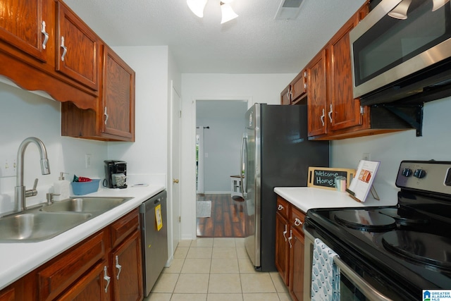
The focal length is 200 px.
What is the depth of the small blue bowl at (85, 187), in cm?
164.5
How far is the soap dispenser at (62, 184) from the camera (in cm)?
143.6
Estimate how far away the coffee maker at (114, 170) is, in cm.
197.5
